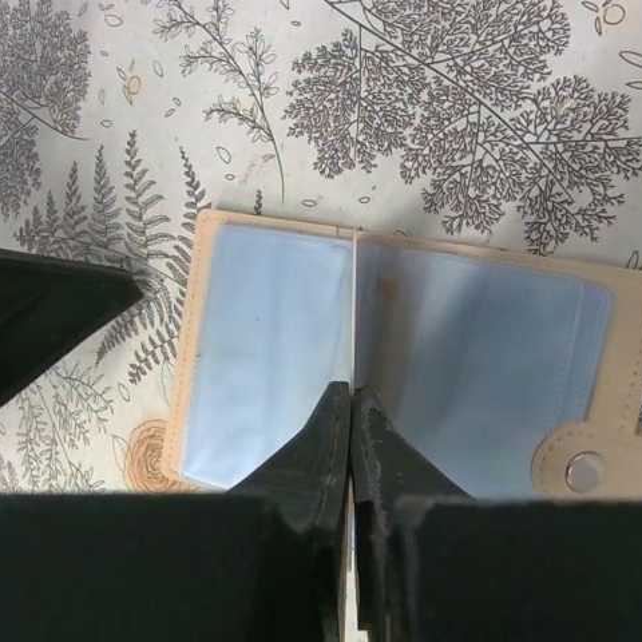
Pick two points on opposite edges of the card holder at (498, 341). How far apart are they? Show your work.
Actual size ≈ 15.6 cm
Edge pixels: (179, 345), (640, 404)
Apparent size = √((640 - 179)² + (404 - 345)²) = 465 px
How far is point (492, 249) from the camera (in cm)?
17.6
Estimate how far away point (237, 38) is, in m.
0.216
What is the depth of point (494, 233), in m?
0.176
